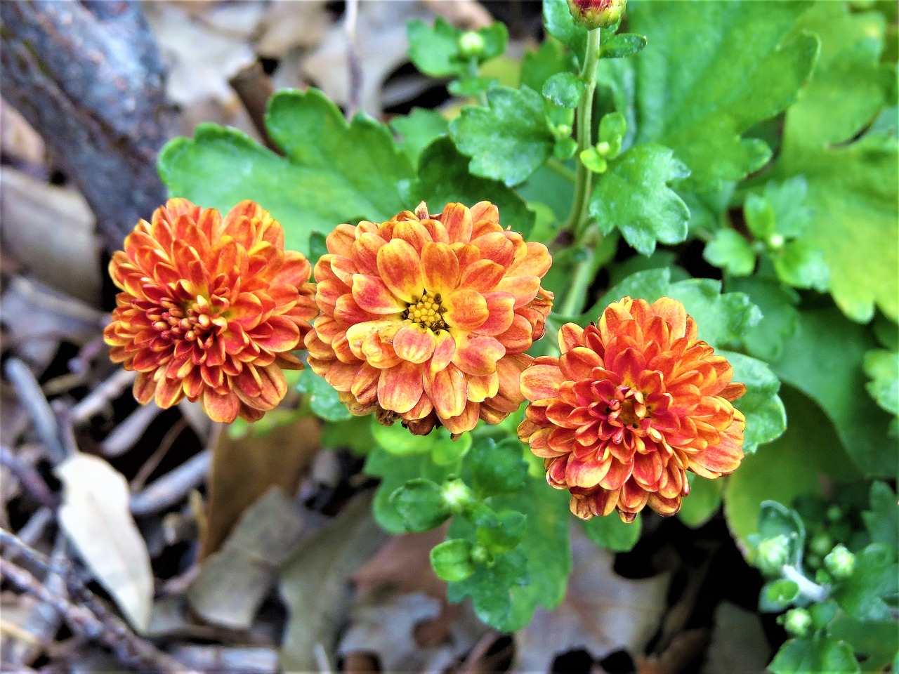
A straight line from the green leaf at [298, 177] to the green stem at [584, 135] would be 65 millimetres long.
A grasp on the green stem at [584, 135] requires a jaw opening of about 3 millimetres.
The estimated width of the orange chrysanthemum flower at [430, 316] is 41 millimetres.
